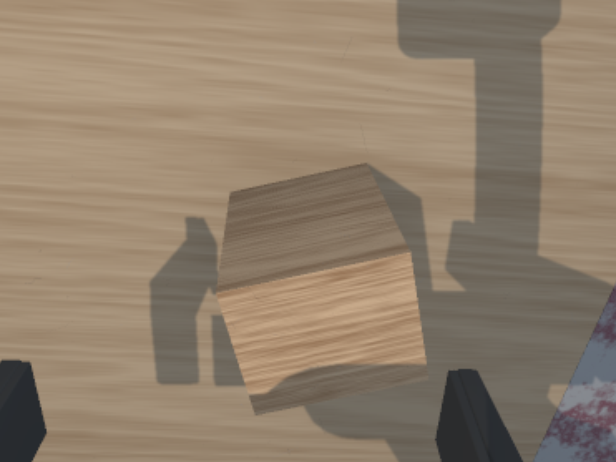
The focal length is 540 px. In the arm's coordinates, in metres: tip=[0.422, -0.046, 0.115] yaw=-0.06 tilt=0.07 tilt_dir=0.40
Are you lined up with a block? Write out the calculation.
Block: at (319, 291)
Spot straight below the gripper: (252, 177)
Offset right in the picture ≈ 0.022 m
Offset up in the picture ≈ -0.008 m
Picture right, in the arm's axes = (cos(yaw), sin(yaw)) = (cos(-0.06), sin(-0.06)) = (0.998, -0.060)
Picture up, in the arm's axes = (-sin(yaw), cos(yaw)) = (0.060, 0.998)
Move = offset right × picture right + offset up × picture up = 0.022 × (0.998, -0.060) + (-0.008) × (0.060, 0.998) = (0.021, -0.009) m
Target = tip + move = (0.422, -0.046) + (0.021, -0.009) = (0.443, -0.055) m
Length of the move = √(0.021² + (-0.009)²) = 0.023 m
Lined up (within 0.02 m)? 0.023 ≥ 0.02, so no
